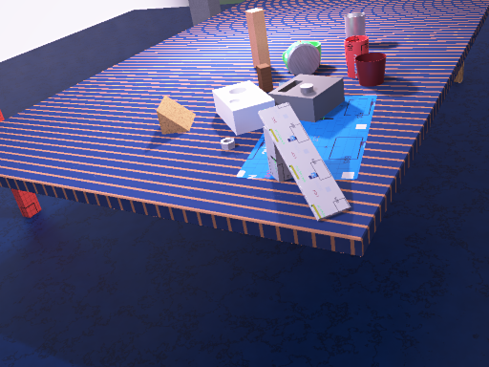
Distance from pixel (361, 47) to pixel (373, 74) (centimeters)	8.3
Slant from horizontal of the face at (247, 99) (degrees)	0
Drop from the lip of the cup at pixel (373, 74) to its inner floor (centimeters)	5.3
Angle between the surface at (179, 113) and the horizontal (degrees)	43
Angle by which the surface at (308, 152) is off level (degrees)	33
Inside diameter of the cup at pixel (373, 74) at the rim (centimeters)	6.6
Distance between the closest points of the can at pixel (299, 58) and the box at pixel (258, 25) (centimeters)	11.8
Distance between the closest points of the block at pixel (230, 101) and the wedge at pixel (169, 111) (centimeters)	4.9
